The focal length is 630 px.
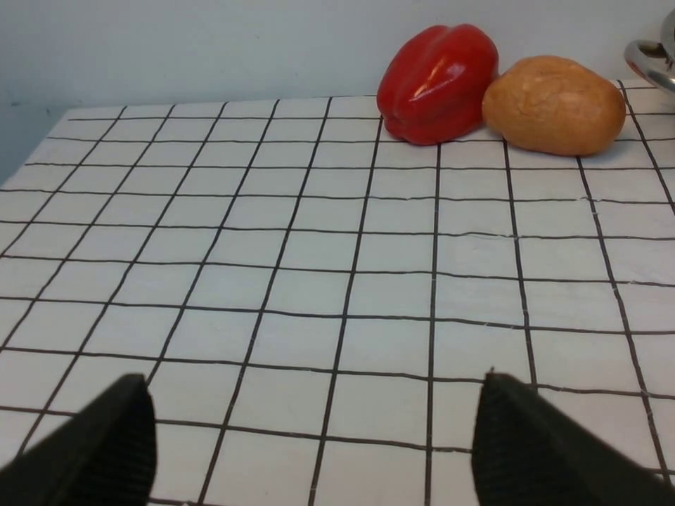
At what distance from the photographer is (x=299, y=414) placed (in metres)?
0.294

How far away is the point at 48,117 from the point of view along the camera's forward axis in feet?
1.846

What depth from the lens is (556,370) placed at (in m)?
0.309

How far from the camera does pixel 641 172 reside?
434 mm

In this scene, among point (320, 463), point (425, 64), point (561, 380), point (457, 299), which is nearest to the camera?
point (320, 463)

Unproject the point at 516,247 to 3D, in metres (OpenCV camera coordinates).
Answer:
(0.105, -0.003, 0.381)

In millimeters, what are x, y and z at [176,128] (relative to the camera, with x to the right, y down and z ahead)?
(-132, -103, 517)

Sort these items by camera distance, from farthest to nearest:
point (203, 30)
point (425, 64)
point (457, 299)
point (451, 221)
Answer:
1. point (203, 30)
2. point (425, 64)
3. point (451, 221)
4. point (457, 299)

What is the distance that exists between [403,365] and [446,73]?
0.743ft

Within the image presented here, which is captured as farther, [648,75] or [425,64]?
[425,64]

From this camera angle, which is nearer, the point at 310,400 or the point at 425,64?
the point at 310,400

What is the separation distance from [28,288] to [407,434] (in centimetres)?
23.9

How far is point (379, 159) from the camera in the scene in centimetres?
46.5

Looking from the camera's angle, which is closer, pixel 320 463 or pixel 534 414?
pixel 534 414

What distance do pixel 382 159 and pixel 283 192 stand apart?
0.259 feet

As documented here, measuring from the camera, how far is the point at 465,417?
28.9 cm

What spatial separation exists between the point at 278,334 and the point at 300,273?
0.163 ft

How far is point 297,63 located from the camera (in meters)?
0.530

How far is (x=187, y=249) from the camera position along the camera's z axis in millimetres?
392

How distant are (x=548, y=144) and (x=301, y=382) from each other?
246mm

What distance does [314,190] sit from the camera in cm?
43.9

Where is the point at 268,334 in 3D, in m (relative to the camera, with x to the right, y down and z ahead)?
(-0.036, 0.043, 0.334)

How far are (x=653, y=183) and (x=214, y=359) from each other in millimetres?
303
